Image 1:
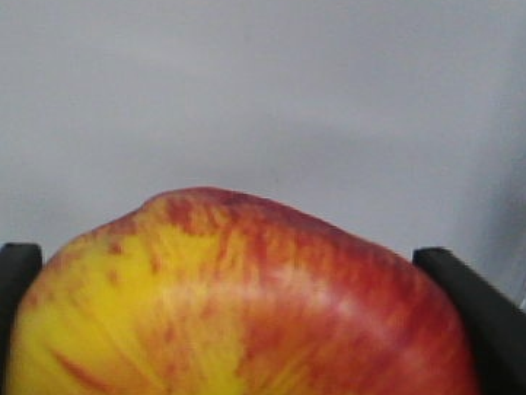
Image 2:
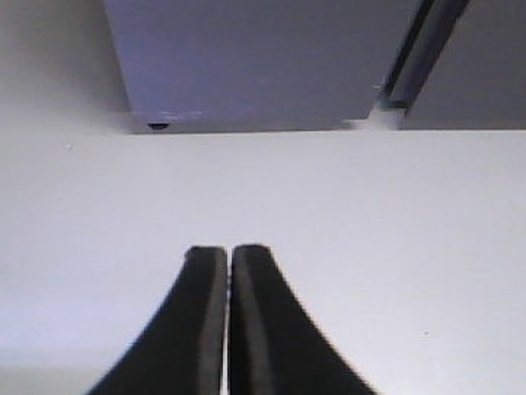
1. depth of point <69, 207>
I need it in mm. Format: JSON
{"result_mm": 1103}
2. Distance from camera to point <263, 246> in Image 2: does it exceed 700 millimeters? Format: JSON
{"result": true}
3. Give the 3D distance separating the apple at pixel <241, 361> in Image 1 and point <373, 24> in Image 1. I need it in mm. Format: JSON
{"result_mm": 102}
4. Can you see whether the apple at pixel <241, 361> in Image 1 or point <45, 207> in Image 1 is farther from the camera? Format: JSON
{"result": "point <45, 207> in Image 1"}
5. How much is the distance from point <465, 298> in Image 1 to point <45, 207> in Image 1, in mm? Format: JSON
{"result_mm": 124}
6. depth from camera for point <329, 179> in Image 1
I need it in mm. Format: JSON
{"result_mm": 191}
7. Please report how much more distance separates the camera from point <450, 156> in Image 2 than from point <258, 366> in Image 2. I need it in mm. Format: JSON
{"result_mm": 1055}
